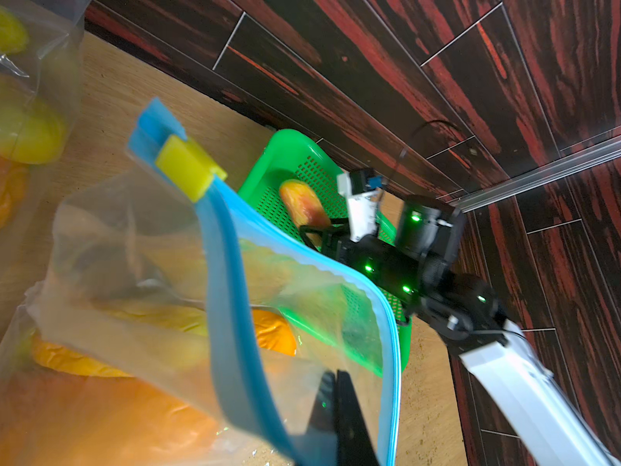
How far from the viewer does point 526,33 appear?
33.7 centimetres

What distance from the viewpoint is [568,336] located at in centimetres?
55.0

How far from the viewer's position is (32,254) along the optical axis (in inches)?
10.68

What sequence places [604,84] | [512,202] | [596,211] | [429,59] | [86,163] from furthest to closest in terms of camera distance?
[512,202] → [596,211] → [604,84] → [429,59] → [86,163]

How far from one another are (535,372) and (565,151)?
1.966ft

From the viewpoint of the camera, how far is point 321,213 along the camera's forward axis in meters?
0.400

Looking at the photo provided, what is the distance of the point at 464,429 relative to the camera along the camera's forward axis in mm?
674

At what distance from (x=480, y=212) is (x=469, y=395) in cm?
48.9

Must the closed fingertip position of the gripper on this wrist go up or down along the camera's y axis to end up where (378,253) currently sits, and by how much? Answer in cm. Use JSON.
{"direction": "up", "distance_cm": 2.7}

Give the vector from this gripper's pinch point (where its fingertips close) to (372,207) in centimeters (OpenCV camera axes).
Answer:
(7.8, -8.4, 25.4)

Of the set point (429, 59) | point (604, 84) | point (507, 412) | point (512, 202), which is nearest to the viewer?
point (507, 412)

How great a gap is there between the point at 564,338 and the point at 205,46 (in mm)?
883

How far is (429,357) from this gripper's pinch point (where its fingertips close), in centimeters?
69.6

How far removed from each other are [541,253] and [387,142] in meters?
0.485

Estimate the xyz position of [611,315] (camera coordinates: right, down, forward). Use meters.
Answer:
(0.645, 0.165, 0.503)

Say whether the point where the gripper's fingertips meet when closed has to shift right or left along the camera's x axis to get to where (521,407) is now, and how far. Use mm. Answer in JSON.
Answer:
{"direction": "right", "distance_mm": 203}

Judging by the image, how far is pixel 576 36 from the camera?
0.339m

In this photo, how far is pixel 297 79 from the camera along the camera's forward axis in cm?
41.2

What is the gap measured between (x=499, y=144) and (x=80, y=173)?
2.398 ft

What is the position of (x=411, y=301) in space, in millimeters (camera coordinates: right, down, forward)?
(115, 72, 285)

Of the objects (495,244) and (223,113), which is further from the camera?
(495,244)

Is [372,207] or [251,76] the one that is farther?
[251,76]

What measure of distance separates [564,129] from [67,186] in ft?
2.738

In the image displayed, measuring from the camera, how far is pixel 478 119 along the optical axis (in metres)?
0.486

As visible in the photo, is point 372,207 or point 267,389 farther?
point 372,207

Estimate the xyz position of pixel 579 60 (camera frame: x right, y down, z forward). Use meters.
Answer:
(0.416, -0.250, 0.372)

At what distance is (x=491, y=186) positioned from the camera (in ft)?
2.371
